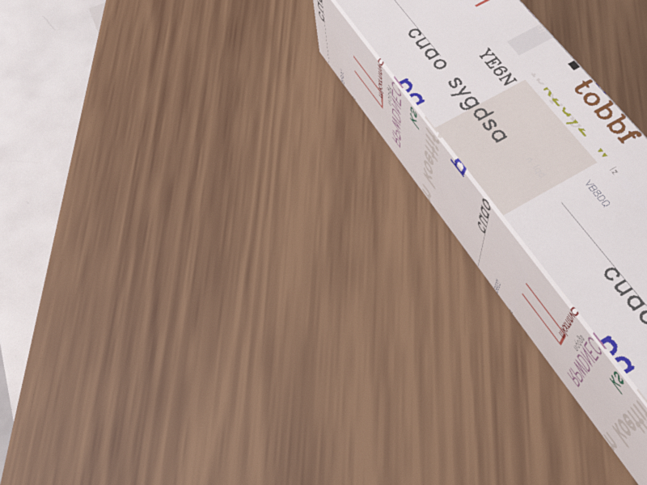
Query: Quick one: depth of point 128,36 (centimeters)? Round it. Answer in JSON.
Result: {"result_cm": 29}
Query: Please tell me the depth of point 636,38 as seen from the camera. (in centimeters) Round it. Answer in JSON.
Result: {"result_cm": 28}
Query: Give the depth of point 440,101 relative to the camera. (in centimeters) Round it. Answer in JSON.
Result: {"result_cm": 23}
